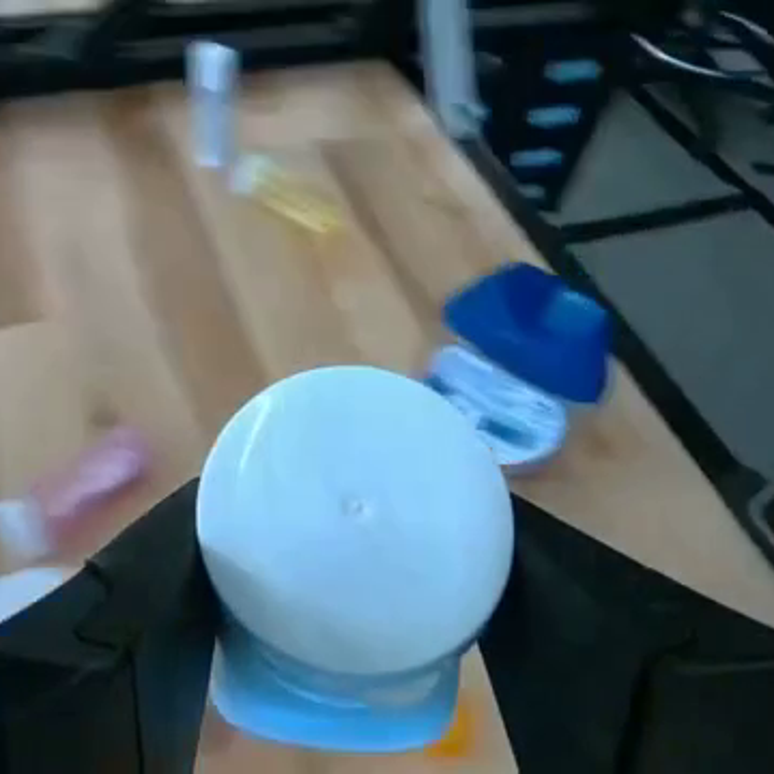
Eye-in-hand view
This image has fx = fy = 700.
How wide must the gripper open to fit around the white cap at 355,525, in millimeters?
39 mm.
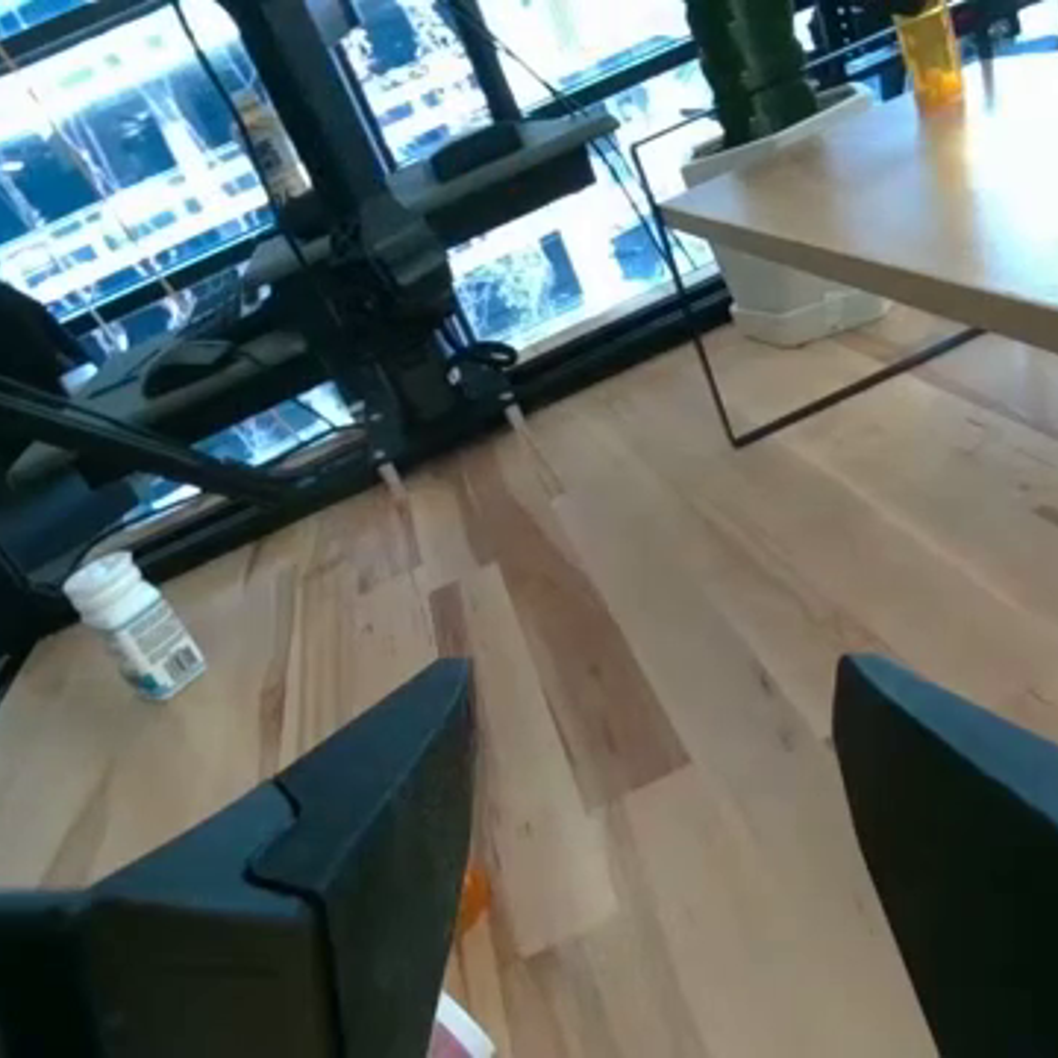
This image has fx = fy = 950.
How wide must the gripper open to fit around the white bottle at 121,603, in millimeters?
40 mm.
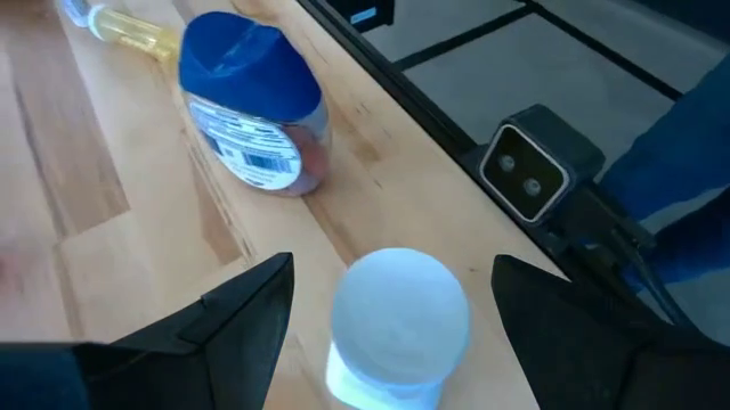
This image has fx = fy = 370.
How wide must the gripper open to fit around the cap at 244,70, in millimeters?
38 mm.
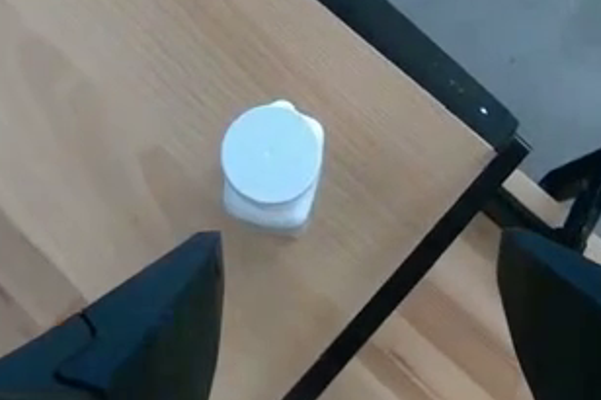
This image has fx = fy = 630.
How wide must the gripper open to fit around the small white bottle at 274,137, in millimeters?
38 mm.
